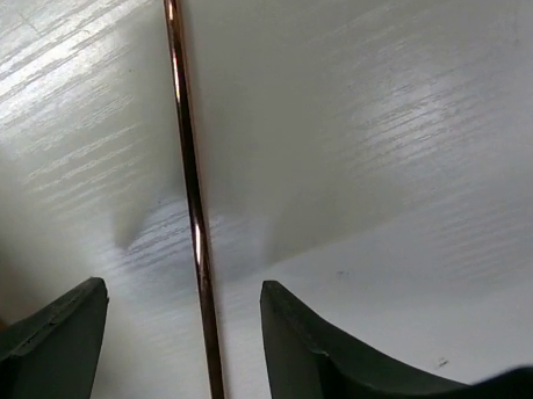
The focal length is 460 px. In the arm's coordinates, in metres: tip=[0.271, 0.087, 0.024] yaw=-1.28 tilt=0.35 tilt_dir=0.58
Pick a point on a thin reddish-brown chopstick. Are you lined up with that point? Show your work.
Thin reddish-brown chopstick: pixel (201, 240)
Where the gripper would land: (186, 269)
Offset right in the image ≈ 0.006 m
Offset up in the image ≈ 0.012 m
Image right, in the arm's axes = (cos(yaw), sin(yaw)) = (cos(-1.28), sin(-1.28)) = (0.287, -0.958)
Image up, in the arm's axes = (-sin(yaw), cos(yaw)) = (0.958, 0.287)
Move = offset right × image right + offset up × image up = 0.006 × (0.287, -0.958) + 0.012 × (0.958, 0.287) = (0.013, -0.002) m
New position = tip + move = (0.271, 0.087) + (0.013, -0.002) = (0.284, 0.085) m
Length of the move = √(0.013² + (-0.002)²) = 0.013 m
Lined up (within 0.02 m)? 0.013 < 0.02, so yes
